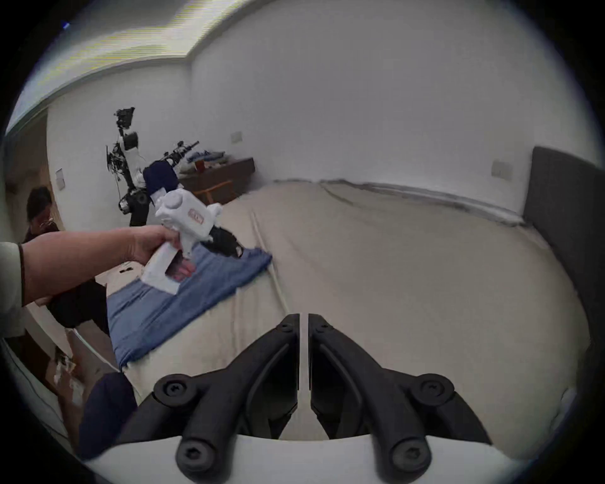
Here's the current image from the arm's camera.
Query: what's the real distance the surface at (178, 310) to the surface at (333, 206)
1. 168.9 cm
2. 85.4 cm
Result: 2
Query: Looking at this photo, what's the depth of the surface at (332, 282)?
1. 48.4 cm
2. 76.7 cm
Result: 1
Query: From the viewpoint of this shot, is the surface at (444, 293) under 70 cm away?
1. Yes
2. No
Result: 1
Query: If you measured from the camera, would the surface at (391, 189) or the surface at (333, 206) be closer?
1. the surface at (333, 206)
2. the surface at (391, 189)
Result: 1
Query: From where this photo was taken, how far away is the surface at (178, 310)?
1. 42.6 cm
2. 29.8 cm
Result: 1
